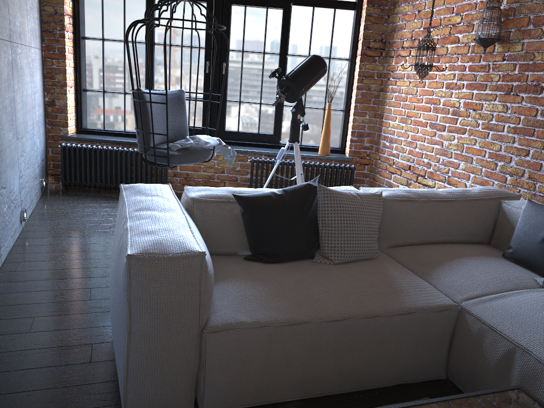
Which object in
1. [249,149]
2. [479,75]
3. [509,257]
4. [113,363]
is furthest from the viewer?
[249,149]

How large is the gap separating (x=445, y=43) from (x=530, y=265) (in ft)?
7.07

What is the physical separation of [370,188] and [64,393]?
1891 mm

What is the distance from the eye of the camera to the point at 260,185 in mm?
4732

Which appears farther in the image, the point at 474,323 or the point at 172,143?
the point at 172,143

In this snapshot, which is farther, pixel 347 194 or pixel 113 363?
pixel 347 194

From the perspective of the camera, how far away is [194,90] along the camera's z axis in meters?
41.1

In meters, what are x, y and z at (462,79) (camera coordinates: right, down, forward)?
(1.46, -0.97, 3.61)

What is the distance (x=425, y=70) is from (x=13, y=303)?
3.24 m

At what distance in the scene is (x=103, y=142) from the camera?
189 inches

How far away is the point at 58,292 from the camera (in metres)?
2.61

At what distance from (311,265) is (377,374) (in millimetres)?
555

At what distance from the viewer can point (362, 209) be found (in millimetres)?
2352

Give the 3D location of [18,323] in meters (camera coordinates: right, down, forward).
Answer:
(-1.22, 0.56, 2.28)

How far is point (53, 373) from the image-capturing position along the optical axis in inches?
75.9

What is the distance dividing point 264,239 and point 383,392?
2.75ft

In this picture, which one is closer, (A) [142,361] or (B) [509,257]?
(A) [142,361]

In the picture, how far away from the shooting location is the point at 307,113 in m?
41.9

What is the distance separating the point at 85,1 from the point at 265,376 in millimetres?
42074

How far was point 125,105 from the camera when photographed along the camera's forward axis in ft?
16.5

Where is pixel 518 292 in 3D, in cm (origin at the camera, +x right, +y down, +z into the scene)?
(109, 38, 207)

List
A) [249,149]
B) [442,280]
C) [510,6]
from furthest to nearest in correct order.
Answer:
[249,149]
[510,6]
[442,280]

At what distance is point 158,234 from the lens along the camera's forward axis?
1686 millimetres
